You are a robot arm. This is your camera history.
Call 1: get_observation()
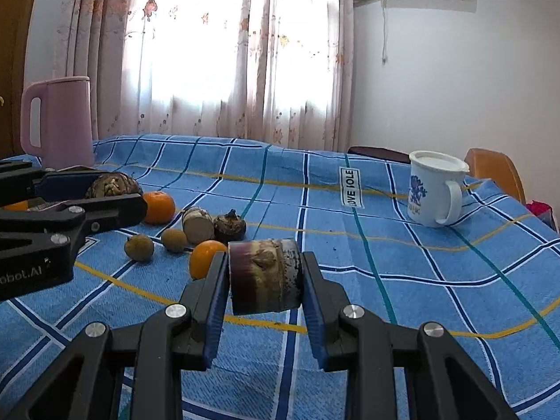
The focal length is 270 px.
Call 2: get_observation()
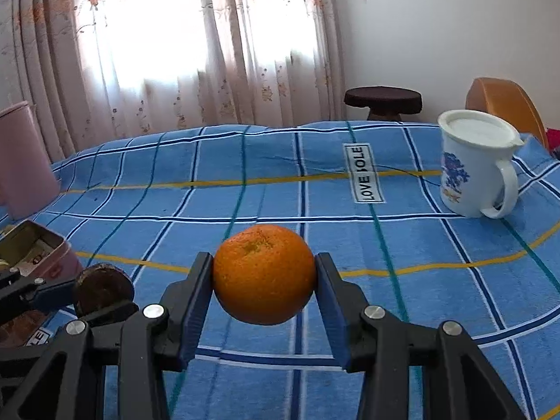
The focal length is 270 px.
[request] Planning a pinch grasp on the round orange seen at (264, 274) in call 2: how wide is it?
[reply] 4.4 centimetres
